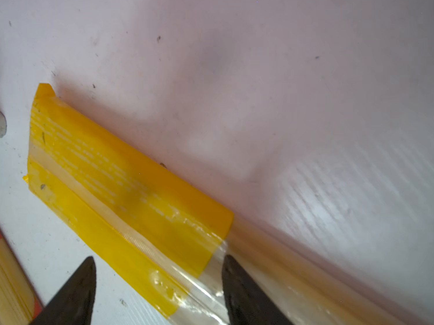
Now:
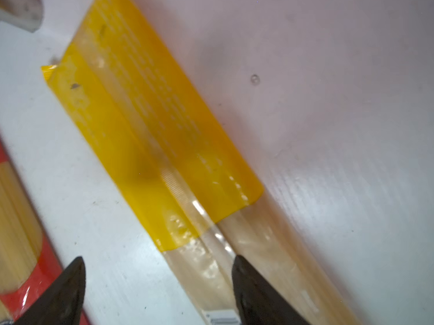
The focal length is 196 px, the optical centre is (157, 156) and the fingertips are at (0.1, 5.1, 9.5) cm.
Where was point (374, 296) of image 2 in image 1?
out of view
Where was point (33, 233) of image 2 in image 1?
[25, 300]
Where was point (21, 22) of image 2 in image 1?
out of view
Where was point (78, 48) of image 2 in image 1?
[33, 157]
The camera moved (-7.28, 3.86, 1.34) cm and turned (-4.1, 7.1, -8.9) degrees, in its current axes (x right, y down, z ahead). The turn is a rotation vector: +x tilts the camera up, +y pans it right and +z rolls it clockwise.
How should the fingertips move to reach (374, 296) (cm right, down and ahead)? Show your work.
In image 1: out of view, so can't triangulate
Estimated depth ≈ 12.1 cm
Right of the camera ≈ 13.4 cm
Down from the camera ≈ 8.1 cm
From the fingertips = (right, down, depth) − fingertips = (13.4, 8.1, 12.1) − (0.1, 5.1, 9.5) = (13.3, 3.0, 2.6) cm
Between the fingers? no
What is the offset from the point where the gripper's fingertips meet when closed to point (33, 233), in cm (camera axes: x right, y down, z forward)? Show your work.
In image 1: (25, 300)
Lens distortion: small
Corrected for the turn = (25, 300) rotated by (4.1, -7.1, 8.9) degrees = (-28, 268)
Shift in x = -28 − 33 = -61 px
Pixels from centre = -28 − 157 = -185 px
Depth = (focal length × move right − pixels from centre × move ahead) / shift = (196 × (-7.28) − (-185) × 1.34) / (-61) = (-1426.88 − (-247.9)) / (-61) = -1178.98 / (-61) = 19.3 cm
Right of the camera ≈ -12.2 cm
Down from the camera ≈ 7.2 cm
From the fingertips = (right, down, depth) − fingertips = (-12.2, 7.2, 19.3) − (0.1, 5.1, 9.5) = (-12.3, 2.1, 9.8) cm
Between the fingers? no
